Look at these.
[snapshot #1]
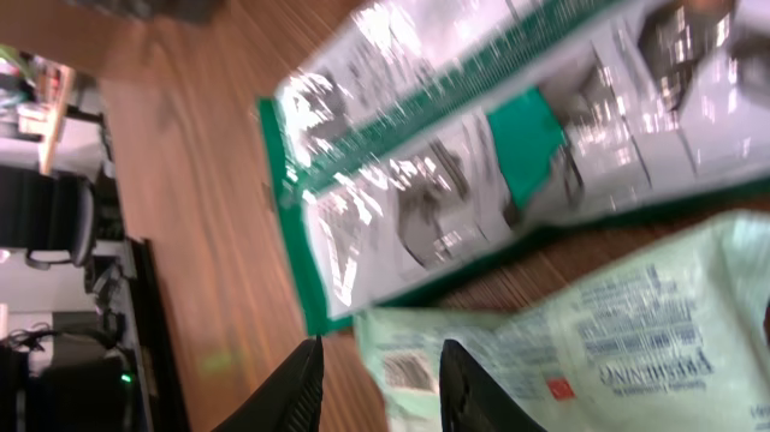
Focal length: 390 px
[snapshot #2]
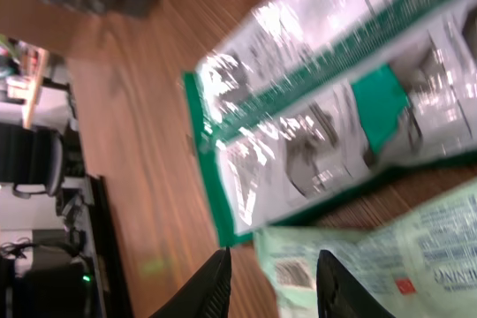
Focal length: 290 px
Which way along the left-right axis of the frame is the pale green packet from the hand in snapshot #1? Right
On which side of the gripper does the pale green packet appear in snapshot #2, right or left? Right
